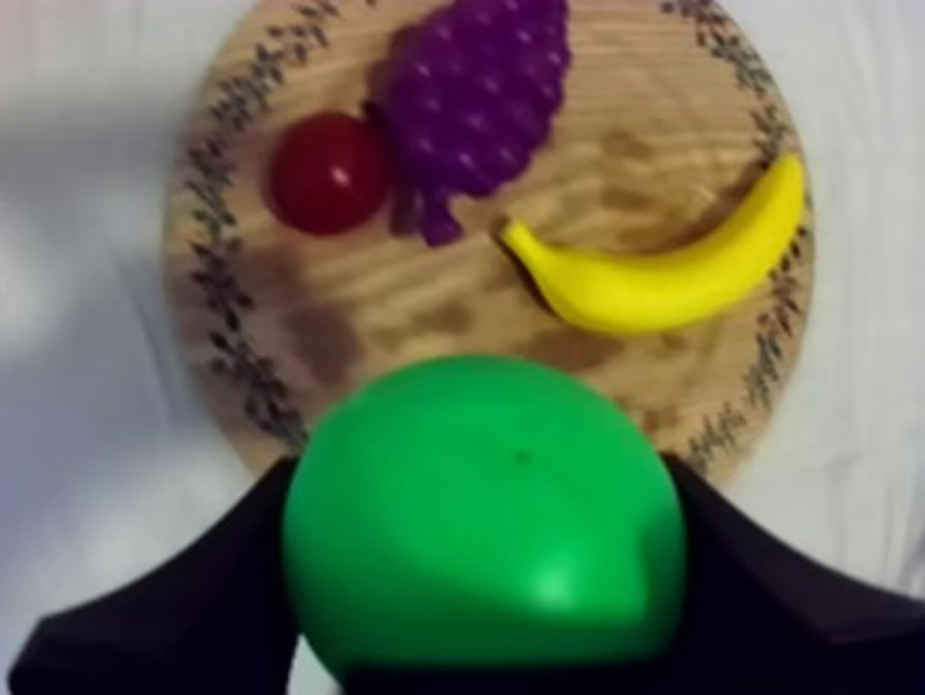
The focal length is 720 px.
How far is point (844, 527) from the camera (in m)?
0.413
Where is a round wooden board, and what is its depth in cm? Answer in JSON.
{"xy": [307, 313], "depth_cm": 32.2}
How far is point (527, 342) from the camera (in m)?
0.351
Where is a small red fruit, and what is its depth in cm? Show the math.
Location: (329, 174)
Edges: (270, 173), (390, 173)
Apparent size = 390 − 270 = 120 px
Physical size ≈ 4.9 cm
Distance = focal length × physical size / apparent size = 720 × 4.9 / 120 = 29.4 cm
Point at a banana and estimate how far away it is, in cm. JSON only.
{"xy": [623, 294], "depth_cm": 33.1}
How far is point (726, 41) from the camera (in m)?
0.356
